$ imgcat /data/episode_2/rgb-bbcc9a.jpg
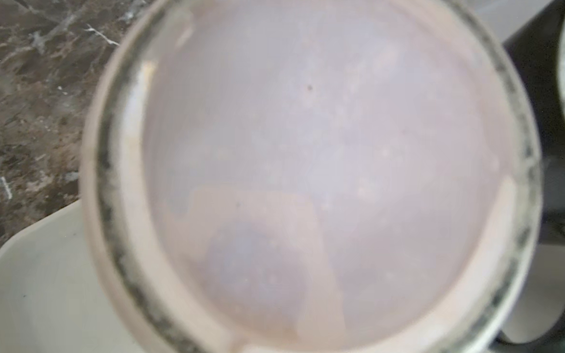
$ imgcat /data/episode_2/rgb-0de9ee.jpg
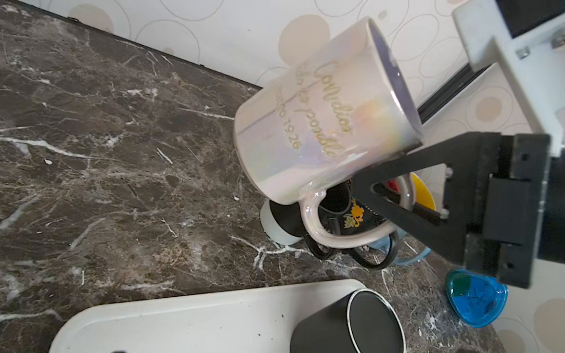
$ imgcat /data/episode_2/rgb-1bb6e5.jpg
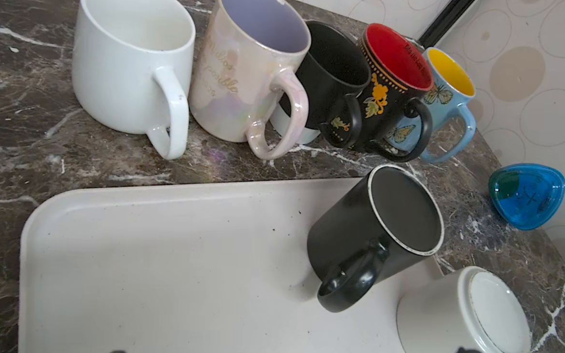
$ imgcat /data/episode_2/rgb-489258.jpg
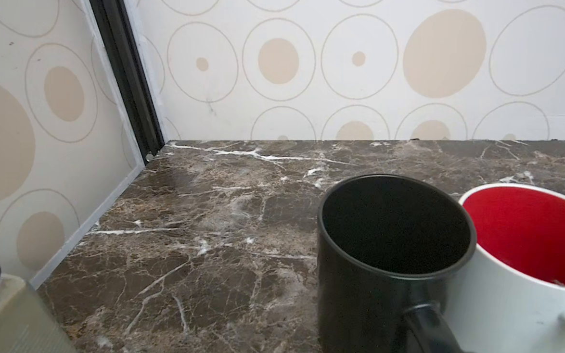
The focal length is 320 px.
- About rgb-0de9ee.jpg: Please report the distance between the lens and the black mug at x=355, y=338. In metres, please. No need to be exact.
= 0.29
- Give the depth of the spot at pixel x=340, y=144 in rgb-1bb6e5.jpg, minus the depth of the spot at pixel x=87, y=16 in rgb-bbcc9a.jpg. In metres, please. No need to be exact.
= 0.15
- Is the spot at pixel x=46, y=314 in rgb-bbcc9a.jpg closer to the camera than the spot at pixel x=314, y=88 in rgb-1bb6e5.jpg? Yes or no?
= yes
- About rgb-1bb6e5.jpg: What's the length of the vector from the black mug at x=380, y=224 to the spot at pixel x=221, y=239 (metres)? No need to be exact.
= 0.13
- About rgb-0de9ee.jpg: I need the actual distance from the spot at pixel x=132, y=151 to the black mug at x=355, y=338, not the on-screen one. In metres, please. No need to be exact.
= 0.31
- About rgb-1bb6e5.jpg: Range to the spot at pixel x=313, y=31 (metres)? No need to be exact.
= 0.36
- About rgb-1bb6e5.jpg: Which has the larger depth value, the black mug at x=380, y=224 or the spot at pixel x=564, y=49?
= spot at pixel x=564, y=49
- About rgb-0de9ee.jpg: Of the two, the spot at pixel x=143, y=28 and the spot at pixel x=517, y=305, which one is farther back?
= spot at pixel x=517, y=305
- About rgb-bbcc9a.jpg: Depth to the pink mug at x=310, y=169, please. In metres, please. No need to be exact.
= 0.06
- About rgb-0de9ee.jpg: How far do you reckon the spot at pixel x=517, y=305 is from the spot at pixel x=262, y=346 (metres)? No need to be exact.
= 0.62
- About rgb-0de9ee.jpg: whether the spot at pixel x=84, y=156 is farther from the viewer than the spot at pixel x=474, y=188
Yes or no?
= yes
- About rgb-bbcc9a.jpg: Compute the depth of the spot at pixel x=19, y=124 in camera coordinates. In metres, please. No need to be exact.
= 0.19
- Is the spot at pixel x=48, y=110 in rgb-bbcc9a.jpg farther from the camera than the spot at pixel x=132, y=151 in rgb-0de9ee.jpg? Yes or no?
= no
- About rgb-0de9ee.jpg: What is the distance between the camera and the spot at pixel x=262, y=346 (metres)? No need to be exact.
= 0.34
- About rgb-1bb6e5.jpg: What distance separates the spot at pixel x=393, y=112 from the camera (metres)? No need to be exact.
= 0.38
